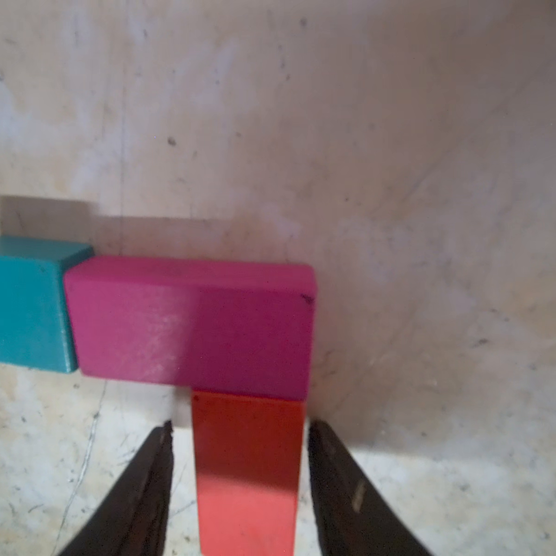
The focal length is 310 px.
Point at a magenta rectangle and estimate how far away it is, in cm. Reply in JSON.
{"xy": [193, 327], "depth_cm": 7.6}
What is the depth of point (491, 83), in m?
0.065
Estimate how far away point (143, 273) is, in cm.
7.8
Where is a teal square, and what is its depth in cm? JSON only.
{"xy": [20, 305], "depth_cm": 8.1}
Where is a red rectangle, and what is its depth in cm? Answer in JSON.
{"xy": [245, 472], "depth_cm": 8.7}
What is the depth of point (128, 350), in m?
0.081
